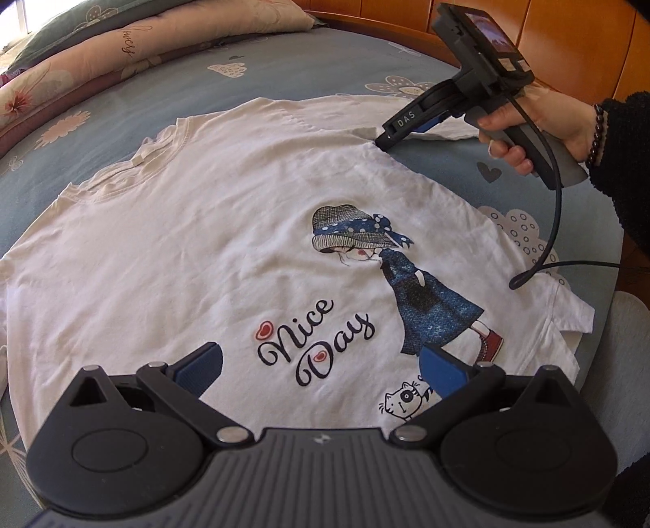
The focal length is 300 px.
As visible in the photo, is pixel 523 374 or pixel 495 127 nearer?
pixel 523 374

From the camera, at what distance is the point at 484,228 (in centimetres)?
26.0

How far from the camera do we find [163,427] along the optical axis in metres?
0.055

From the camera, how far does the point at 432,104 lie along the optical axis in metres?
0.218

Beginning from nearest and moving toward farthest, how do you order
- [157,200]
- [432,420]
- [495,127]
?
[432,420], [495,127], [157,200]

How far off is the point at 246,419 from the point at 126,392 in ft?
0.332

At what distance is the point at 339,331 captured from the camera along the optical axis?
201 mm

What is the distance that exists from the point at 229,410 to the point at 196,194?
0.205m

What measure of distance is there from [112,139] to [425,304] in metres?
0.484

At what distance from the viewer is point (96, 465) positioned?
0.038 metres

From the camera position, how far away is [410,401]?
0.570 ft

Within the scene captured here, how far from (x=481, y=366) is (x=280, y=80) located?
537mm

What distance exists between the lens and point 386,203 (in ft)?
0.893

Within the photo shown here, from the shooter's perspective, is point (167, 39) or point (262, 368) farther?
point (167, 39)

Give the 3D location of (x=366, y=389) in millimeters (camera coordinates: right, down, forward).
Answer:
(28, 72, 179)

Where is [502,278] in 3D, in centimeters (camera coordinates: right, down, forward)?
(15.8, 0.3, 23.2)

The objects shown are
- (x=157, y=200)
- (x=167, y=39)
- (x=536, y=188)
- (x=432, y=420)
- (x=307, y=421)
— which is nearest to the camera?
(x=432, y=420)

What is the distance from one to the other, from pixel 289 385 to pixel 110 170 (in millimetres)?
340

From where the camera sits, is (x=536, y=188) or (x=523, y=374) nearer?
(x=523, y=374)

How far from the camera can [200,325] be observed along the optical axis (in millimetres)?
197

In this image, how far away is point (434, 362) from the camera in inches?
5.03

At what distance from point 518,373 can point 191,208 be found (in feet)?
1.024

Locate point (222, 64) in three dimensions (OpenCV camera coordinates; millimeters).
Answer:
(-224, -468, 529)
